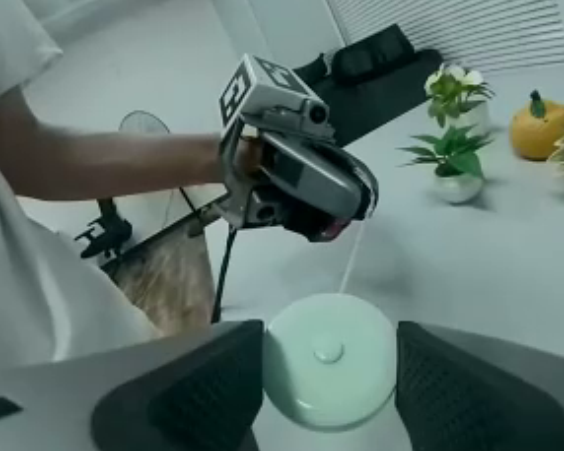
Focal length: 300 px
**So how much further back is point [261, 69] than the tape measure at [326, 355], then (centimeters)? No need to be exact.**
15 centimeters

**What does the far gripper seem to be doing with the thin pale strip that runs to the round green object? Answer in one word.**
Pulling

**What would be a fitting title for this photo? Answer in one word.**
Grippers

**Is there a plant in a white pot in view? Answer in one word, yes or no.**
Yes

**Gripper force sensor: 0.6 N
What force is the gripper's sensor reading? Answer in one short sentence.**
The gripper force sensor reads 0.6 N.

